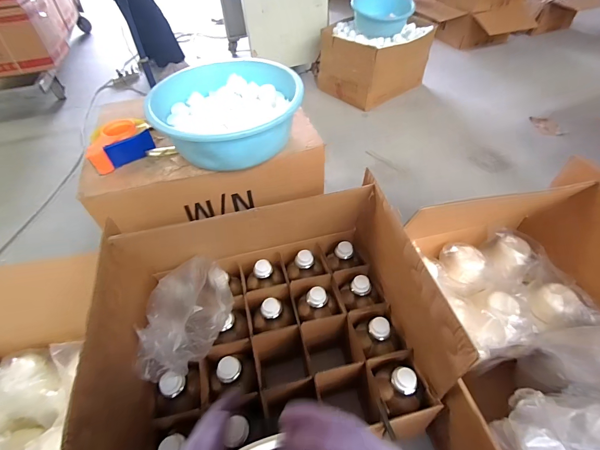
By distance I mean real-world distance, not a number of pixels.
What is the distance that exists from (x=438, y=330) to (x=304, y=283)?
0.341m

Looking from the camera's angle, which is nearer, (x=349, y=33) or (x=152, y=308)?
(x=152, y=308)

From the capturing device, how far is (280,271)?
846 mm

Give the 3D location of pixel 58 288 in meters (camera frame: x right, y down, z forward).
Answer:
(-0.695, 0.182, 0.902)

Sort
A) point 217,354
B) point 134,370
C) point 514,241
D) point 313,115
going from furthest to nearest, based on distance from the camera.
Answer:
point 313,115 > point 514,241 > point 217,354 > point 134,370

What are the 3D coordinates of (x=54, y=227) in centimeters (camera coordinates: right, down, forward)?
(-94.9, 0.9, 121.5)

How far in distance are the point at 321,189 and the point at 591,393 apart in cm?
72.9

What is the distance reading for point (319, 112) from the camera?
1.721 metres

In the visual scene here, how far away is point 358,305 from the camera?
0.787 meters

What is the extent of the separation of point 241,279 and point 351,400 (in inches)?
16.33

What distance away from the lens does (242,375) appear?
0.682 metres

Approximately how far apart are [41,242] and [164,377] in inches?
35.62

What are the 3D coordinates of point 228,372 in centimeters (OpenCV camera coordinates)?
(-14.8, 30.4, 64.9)

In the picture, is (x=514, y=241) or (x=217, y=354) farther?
(x=514, y=241)

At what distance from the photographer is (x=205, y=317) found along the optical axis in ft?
2.319

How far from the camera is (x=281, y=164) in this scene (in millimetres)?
784

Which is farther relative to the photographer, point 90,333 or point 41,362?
point 41,362

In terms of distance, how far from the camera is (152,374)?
0.612 metres

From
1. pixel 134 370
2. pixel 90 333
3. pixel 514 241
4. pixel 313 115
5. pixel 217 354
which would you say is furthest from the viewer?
pixel 313 115

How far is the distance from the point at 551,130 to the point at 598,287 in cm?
127.0

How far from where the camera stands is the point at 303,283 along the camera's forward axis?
0.795 metres

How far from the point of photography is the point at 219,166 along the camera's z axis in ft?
2.252

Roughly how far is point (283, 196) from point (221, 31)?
2.158 metres
